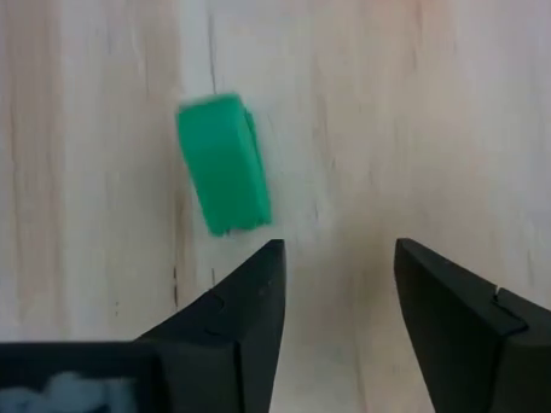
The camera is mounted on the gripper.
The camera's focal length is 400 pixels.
lateral offset of the small green stapler at <225, 163> from the gripper fingers, in centimetres?
left by 3.4
What is the forward (approach-axis) distance from the jaw tips to the small green stapler at <225, 163>, in centimetres? Leave out the unit.
0.9
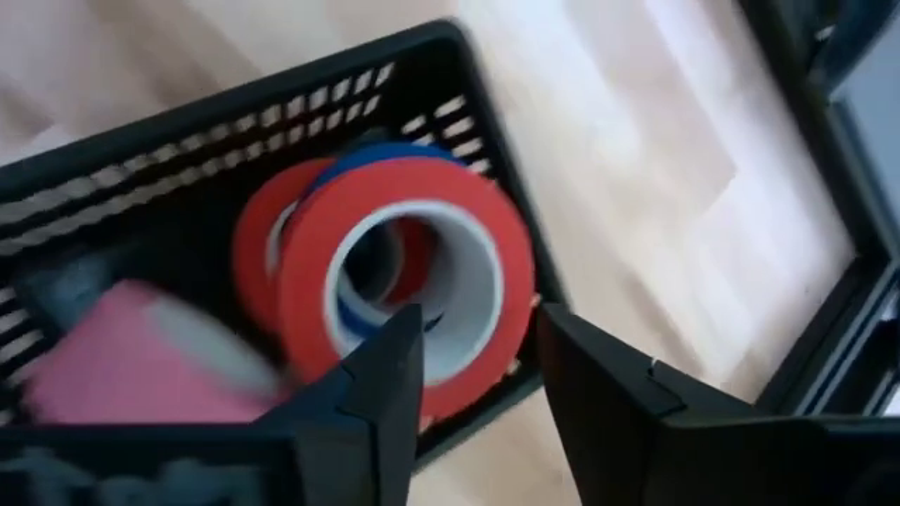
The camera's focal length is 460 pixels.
lateral offset of the red roll at <408, 281> from the gripper fingers, in centimetres?
left by 2.3
What is the forward (approach-axis) distance from the jaw tips to the red roll at <408, 281>, in centimetres? Leave out the unit.
3.9
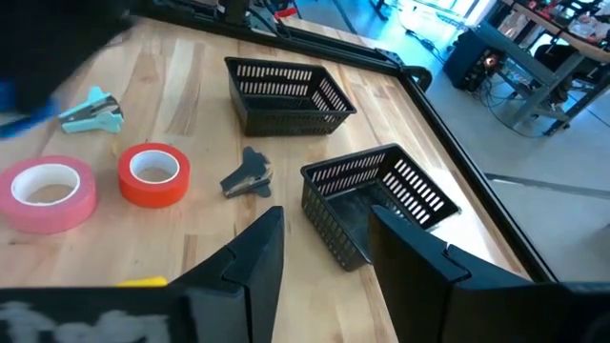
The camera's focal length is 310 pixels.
lateral offset of the teal staple remover from the gripper fingers, in centimetres?
left by 22.7
What is the forward (approach-axis) distance from the jaw tips to the teal staple remover, in centimetres? Leave out the unit.
22.0
